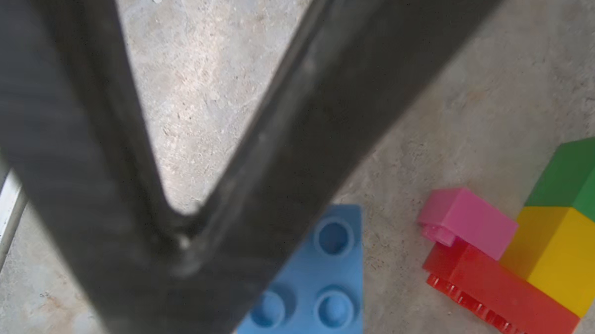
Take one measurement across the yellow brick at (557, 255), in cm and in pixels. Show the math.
Physical size ≈ 3.8 cm
Edges: (536, 287), (584, 216)
Apparent size = √((584 − 536)² + (287 − 216)²) = 86 px
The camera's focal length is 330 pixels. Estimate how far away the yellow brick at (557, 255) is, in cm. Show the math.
Distance from the camera = focal length × physical size ÷ apparent size = 330 × 3.8 ÷ 86 = 14.6 cm
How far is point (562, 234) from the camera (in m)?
0.16
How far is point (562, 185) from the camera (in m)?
0.17
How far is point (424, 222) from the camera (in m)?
0.18
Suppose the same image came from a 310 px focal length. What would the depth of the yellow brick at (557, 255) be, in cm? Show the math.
Distance from the camera = focal length × physical size ÷ apparent size = 310 × 3.8 ÷ 86 = 13.7 cm
